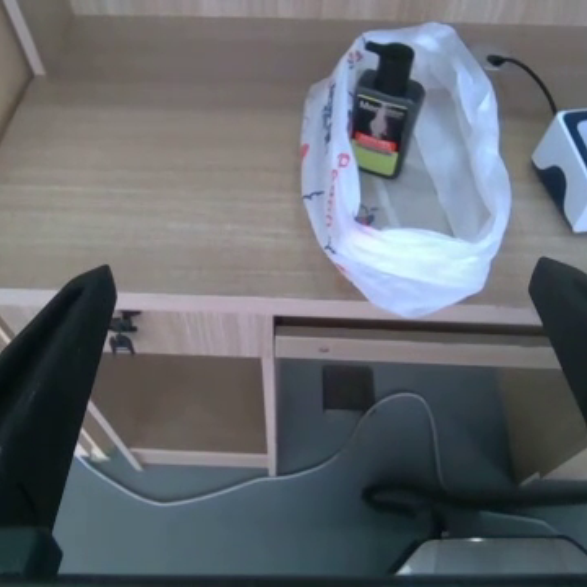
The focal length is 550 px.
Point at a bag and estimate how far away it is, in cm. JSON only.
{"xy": [411, 245], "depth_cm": 40.4}
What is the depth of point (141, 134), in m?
0.596
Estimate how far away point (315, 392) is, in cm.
114.9
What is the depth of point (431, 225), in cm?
51.6
